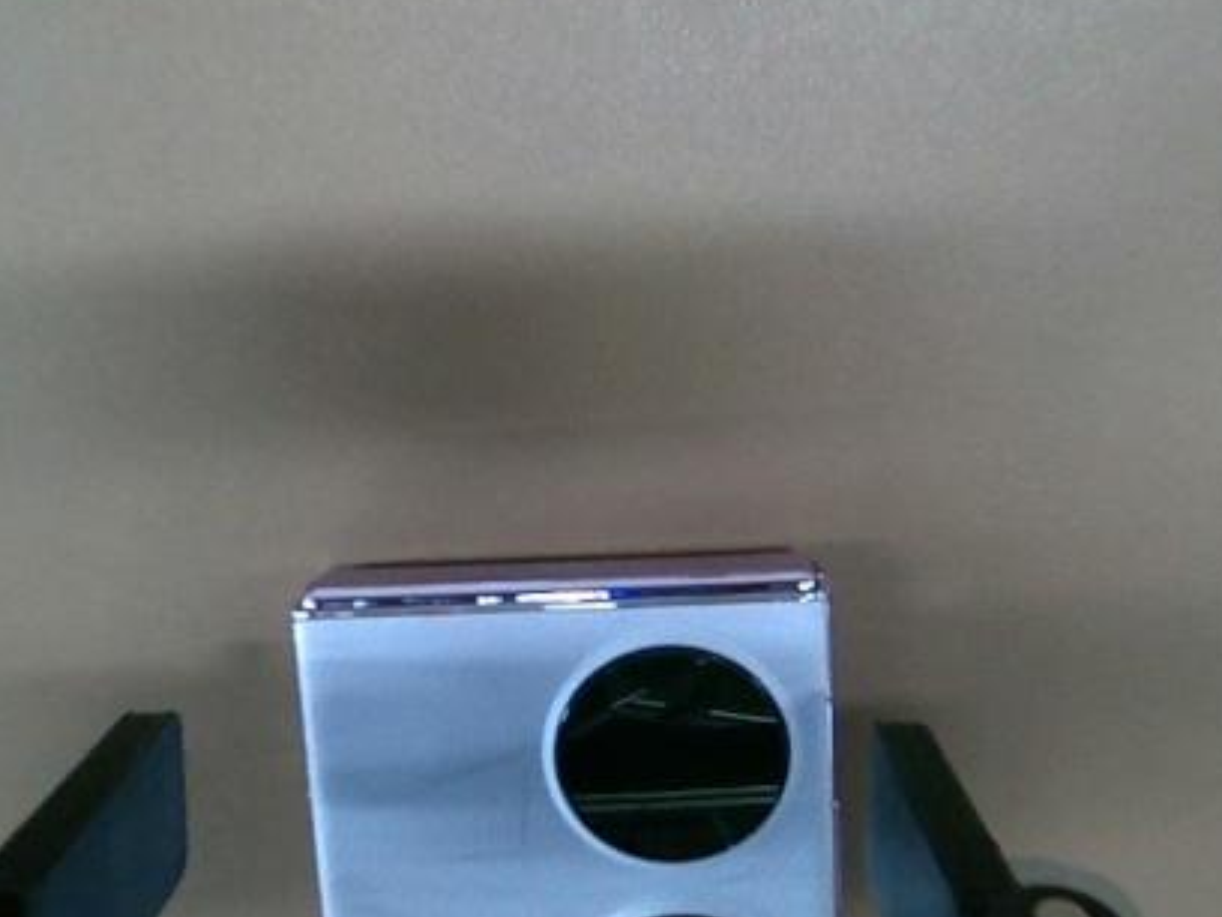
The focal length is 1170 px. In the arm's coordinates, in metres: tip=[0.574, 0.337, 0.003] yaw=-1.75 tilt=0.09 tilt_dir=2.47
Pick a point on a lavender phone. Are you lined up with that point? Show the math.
Lavender phone: at (570, 759)
Spot straight below the gripper: (529, 745)
Gap right in the image ≈ 0.007 m
Gap up in the image ≈ 0.000 m
Image right, in the arm's axes = (cos(yaw), sin(yaw)) = (cos(-1.75), sin(-1.75)) = (-0.178, -0.984)
Image up, in the arm's axes = (-sin(yaw), cos(yaw)) = (0.984, -0.178)
Move = gap right · image right + gap up · image up = 0.007 · (-0.178, -0.984) + 0.000 · (0.984, -0.178) = (-0.001, -0.007) m
New position = tip + move = (0.574, 0.337) + (-0.001, -0.007) = (0.573, 0.330) m
Distance to move = √((-0.001)² + (-0.007)²) = 0.007 m
Lined up (within 0.02 m)? 0.007 < 0.02, so yes
